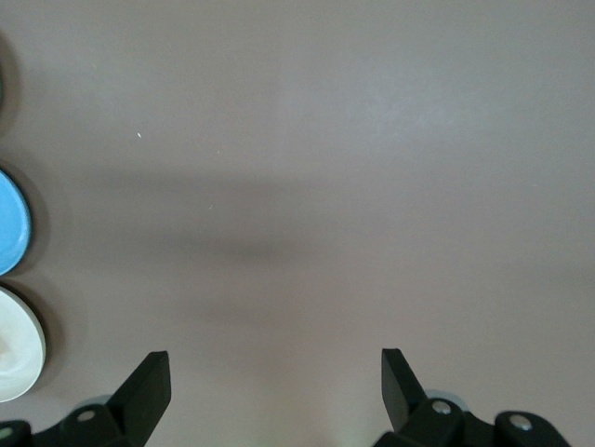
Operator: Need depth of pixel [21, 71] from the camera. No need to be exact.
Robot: 511 mm.
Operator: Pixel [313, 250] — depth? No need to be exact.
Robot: 537 mm.
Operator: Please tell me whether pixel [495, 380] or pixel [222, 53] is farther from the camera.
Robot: Pixel [495, 380].
